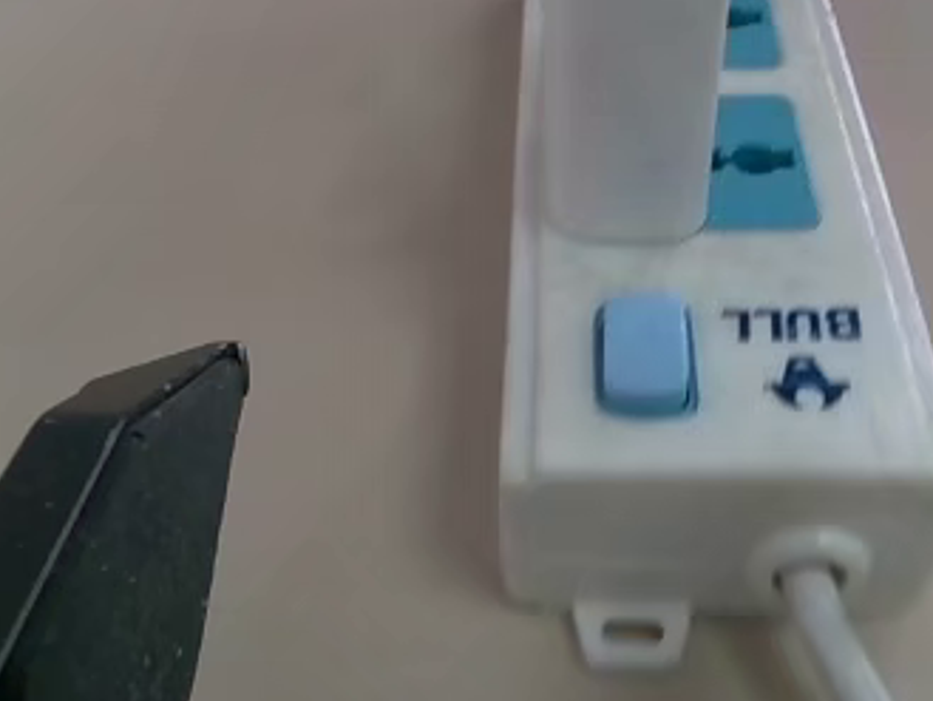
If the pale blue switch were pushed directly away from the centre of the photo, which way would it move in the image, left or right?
right
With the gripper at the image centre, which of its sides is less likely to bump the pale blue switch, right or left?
left
